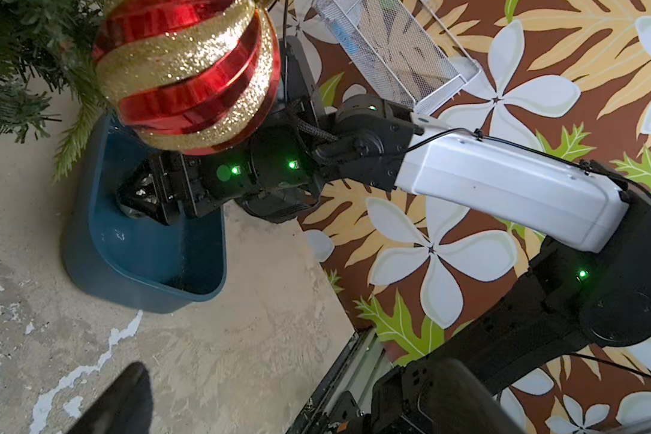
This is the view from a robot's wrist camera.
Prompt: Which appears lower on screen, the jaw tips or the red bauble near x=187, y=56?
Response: The jaw tips are lower in the image.

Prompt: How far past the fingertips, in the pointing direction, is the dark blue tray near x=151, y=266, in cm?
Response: For the fingertips to be even with the dark blue tray near x=151, y=266, the arm must advance 29.1 cm.

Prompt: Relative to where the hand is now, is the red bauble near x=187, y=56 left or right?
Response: The red bauble near x=187, y=56 is positioned to the gripper's left.

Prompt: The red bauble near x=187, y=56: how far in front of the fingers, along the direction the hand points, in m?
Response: Along where the gripper points, the separation between its tips and the red bauble near x=187, y=56 is 0.083 m.

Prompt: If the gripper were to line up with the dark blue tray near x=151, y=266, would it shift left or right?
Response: To line up with the dark blue tray near x=151, y=266, the gripper must shift left.

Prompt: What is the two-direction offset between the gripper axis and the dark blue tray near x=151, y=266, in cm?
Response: Aligning the claw with the dark blue tray near x=151, y=266 in gripper coordinates takes 16.2 cm left and 21.8 cm down.

